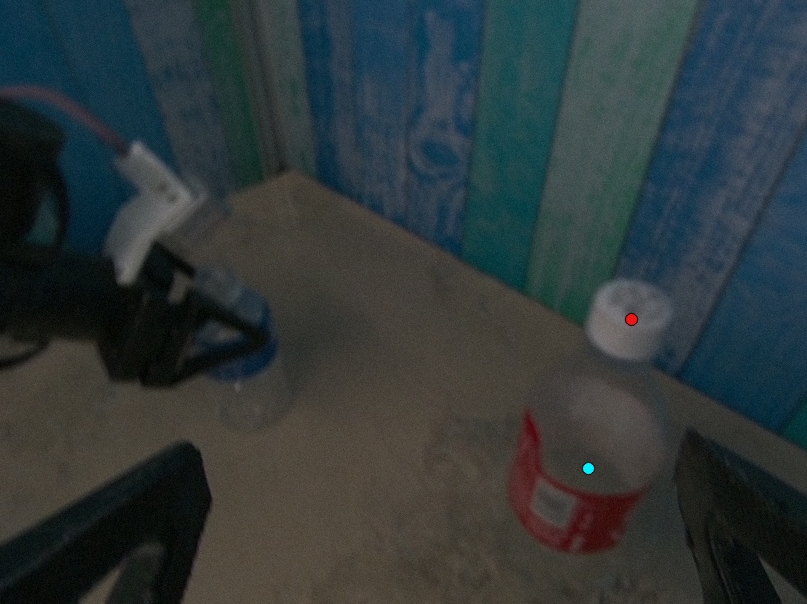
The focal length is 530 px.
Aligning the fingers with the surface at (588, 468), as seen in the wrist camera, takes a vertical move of 12 cm down.
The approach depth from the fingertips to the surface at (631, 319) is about 11 cm.
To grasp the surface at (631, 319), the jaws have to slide right.
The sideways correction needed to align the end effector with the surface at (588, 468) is 7 cm to the right.
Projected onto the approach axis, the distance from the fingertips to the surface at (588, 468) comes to 11 cm.
